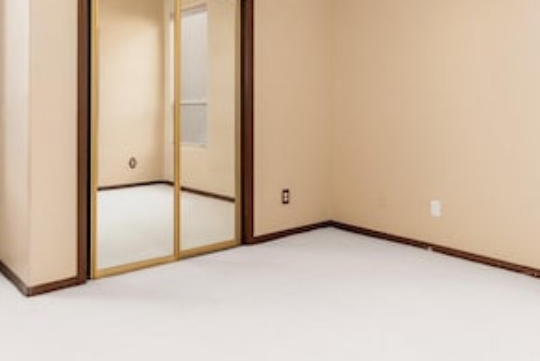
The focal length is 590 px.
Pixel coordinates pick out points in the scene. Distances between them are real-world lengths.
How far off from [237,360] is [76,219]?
1537mm

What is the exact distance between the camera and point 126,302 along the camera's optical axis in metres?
3.39

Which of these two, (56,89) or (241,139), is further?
(241,139)

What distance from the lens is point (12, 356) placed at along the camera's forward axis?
9.09 ft

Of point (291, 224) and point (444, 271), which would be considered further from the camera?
point (291, 224)

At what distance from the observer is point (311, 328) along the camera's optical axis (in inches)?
117

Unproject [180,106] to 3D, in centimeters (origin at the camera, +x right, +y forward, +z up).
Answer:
(-62, 413, 53)

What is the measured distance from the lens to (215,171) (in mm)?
4384

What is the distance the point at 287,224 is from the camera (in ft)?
15.8

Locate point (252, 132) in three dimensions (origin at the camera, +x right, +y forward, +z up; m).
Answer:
(-0.13, 4.47, 0.38)

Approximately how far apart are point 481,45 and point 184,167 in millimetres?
2206

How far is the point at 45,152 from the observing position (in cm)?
354

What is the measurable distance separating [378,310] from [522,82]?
1.68 meters

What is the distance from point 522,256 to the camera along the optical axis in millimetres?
3742

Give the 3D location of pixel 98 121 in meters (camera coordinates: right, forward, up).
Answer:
(-1.06, 3.75, 0.38)

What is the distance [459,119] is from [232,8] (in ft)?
6.03

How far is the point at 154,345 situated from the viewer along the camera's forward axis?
9.32ft

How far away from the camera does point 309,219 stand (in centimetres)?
497

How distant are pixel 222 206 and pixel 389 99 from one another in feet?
4.93

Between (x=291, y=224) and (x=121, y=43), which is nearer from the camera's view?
(x=121, y=43)

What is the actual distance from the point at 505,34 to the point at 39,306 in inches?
125
